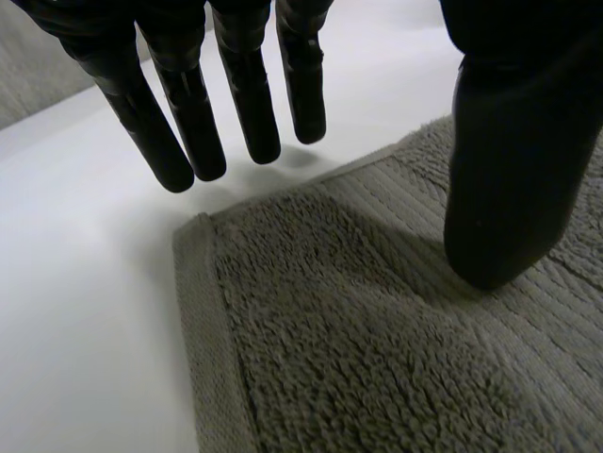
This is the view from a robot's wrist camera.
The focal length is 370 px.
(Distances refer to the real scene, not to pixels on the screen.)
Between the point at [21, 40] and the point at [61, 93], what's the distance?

6.8 centimeters

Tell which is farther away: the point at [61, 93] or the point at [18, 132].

The point at [61, 93]

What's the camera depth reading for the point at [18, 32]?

43.9 centimeters

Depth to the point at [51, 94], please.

47.9 centimeters

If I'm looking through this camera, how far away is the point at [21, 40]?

44.2 centimeters

